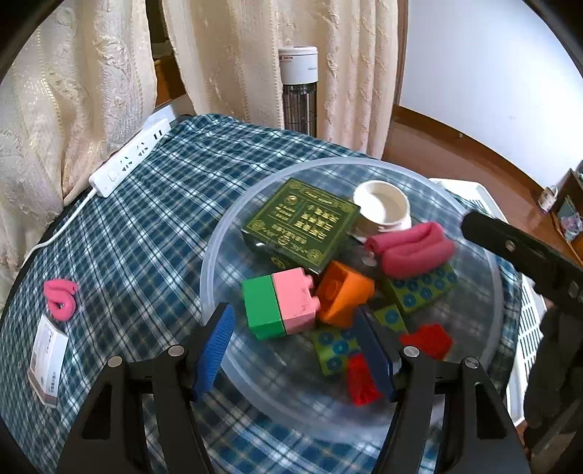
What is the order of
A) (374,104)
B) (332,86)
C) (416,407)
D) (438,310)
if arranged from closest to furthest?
1. (416,407)
2. (438,310)
3. (332,86)
4. (374,104)

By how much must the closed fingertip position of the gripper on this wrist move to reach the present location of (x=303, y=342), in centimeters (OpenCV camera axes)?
(0.8, 3.0, 1.2)

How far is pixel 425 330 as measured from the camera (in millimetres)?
111

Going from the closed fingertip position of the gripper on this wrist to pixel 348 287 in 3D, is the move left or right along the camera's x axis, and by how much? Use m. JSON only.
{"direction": "right", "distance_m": 0.034}

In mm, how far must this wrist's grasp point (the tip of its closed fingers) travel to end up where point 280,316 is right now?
11

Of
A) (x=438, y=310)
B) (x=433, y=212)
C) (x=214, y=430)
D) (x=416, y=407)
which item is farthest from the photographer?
(x=433, y=212)

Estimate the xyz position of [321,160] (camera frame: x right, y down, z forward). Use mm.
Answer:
(28, -82, 201)

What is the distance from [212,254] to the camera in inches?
5.87

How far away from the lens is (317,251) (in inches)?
5.67

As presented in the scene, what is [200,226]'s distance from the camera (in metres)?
0.206

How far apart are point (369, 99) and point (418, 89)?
142.3cm

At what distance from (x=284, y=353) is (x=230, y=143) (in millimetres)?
288

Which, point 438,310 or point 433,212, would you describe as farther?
point 433,212

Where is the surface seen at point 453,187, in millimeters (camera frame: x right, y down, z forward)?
(374, -138, 408)

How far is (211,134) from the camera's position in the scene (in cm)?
33.0

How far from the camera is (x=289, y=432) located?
106 millimetres

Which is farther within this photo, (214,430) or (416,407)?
(214,430)

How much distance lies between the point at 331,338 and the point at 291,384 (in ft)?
0.134

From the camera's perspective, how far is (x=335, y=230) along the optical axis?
152 millimetres

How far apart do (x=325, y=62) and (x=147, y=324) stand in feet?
2.694

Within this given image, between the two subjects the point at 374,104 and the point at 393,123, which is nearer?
the point at 374,104

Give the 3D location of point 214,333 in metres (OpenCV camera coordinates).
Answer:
(-0.033, 0.037, 0.087)

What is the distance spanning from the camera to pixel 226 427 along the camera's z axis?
4.23 inches

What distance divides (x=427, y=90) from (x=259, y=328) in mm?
2561

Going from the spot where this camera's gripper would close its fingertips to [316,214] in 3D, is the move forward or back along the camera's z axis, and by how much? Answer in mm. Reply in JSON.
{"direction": "forward", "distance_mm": 29}

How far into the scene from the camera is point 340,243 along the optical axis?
0.491 ft

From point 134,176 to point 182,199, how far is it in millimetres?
156
